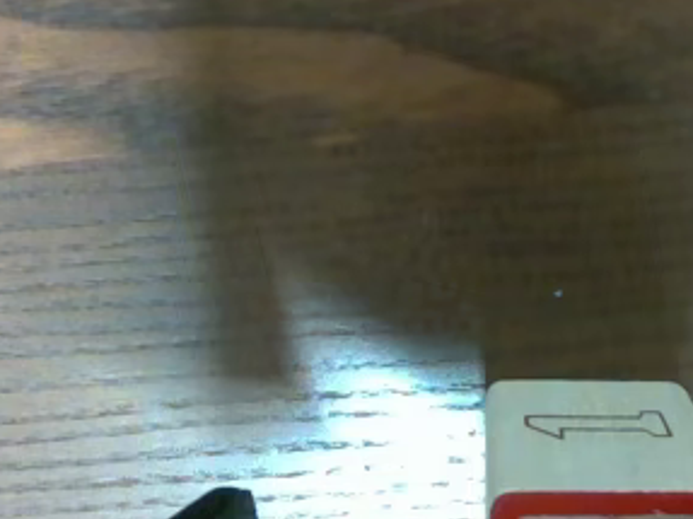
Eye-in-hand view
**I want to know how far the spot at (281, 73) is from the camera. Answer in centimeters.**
10.9

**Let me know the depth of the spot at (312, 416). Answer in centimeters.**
12.1

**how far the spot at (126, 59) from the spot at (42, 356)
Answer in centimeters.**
4.6

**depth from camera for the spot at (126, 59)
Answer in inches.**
4.4

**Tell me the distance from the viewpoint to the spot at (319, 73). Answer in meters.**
0.108

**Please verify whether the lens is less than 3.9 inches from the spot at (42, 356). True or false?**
false

